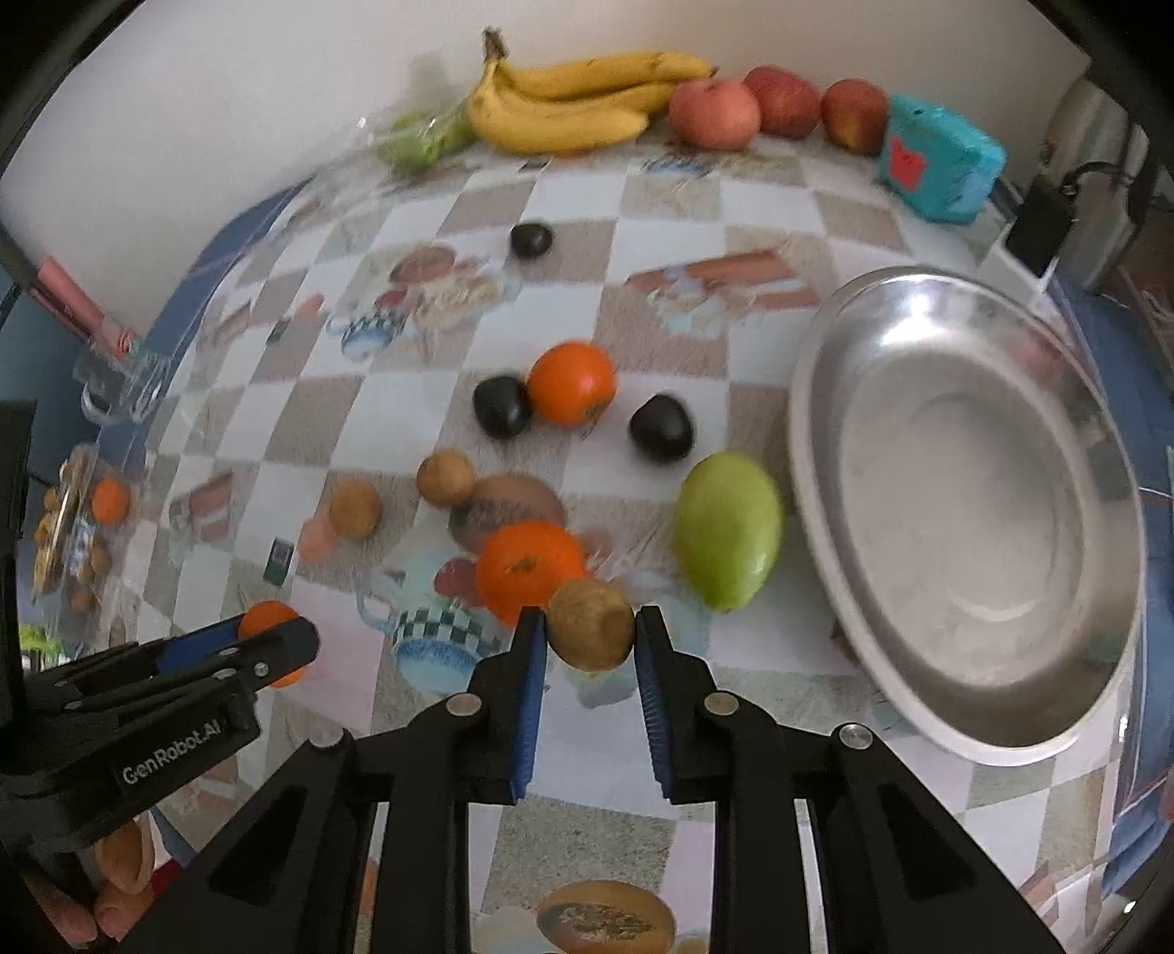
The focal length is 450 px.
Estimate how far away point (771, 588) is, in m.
0.158
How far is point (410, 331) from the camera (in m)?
0.239
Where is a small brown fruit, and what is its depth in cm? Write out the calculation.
Pixel: (588, 614)
Edges: (590, 577), (590, 671)
Size in pixels = 671 - 577 = 94 px
Real size: about 2.6 cm
Distance = focal length * real size / size in pixels = 450 * 2.6 / 94 = 12.4 cm
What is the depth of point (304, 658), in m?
0.140
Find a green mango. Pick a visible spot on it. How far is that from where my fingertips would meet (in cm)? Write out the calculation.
Where the fingertips would meet: pixel (588, 628), depth: about 12.9 cm
Green mango: pixel (727, 518), depth: about 13.6 cm
Forward = object depth - fingertip depth = 13.6 - 12.9 = 0.7 cm
Right of the fingertips: about 4.3 cm
Down from the fingertips: about -3.2 cm
Total distance = sqrt(forward^2 + right^2 + down^2) = sqrt(0.7^2 + 4.3^2 + (-3.2)^2) = 5.4 cm
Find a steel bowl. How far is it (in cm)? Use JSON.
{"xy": [968, 492], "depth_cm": 15.2}
